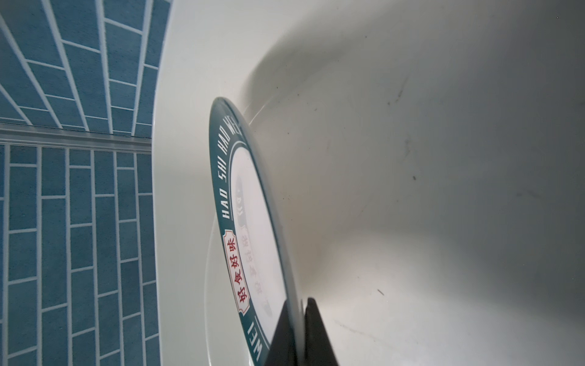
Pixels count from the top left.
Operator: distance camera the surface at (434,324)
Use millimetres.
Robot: 98 millimetres
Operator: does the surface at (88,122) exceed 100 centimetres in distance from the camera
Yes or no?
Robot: no
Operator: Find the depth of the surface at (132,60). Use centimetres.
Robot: 29.7 centimetres
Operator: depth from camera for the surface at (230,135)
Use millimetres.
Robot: 143 millimetres
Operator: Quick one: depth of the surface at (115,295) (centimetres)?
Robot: 49.3 centimetres
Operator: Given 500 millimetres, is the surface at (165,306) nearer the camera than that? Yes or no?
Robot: yes
